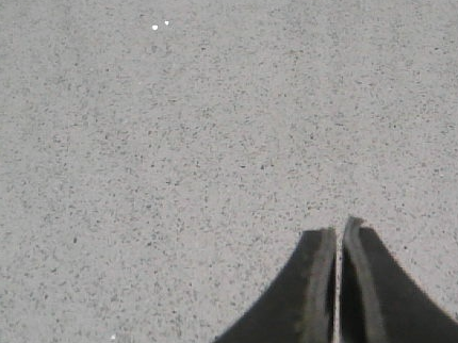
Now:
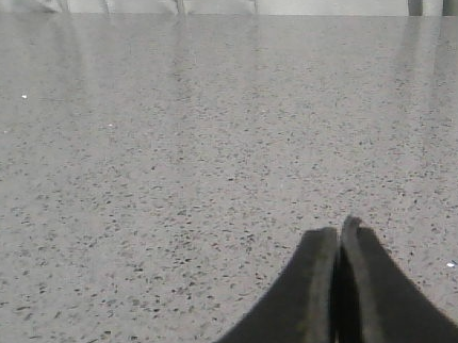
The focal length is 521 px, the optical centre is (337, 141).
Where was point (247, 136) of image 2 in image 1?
[155, 173]
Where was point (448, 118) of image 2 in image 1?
[341, 111]
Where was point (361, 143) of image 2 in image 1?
[263, 164]
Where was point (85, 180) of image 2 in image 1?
[17, 268]
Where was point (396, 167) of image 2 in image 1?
[296, 196]
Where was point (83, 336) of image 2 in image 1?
out of view
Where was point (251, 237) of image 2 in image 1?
[180, 315]
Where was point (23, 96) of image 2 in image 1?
out of view
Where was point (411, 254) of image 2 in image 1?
hidden
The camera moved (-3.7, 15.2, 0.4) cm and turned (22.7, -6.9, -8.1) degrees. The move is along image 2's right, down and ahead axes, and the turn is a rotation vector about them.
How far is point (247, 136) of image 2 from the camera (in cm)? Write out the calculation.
Same point in image 1: (155, 173)
Lens distortion: small
Without the rotation = (155, 173) rotated by (-22.7, 6.9, 8.1) degrees = (191, 367)
Shift in y = 367 - 136 = 231 px
Pixels from centre = 367 - 141 = 226 px
Depth = (focal length × move down - pixels from centre × move ahead) / shift = (521 × 15.2 - 226 × 0.4) / 231 = (7919.2 - 90.4) / 231 = 7828.8 / 231 = 33.9 cm
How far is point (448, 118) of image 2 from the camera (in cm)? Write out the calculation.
Same point in image 1: (341, 111)
Lens distortion: small
Without the rotation = (341, 111) rotated by (-22.7, 6.9, 8.1) degrees = (396, 330)
Shift in y = 330 - 118 = 212 px
Pixels from centre = 330 - 141 = 189 px
Depth = (focal length × move down - pixels from centre × move ahead) / shift = (521 × 15.2 - 189 × 0.4) / 212 = (7919.2 - 75.6) / 212 = 7843.6 / 212 = 37.0 cm
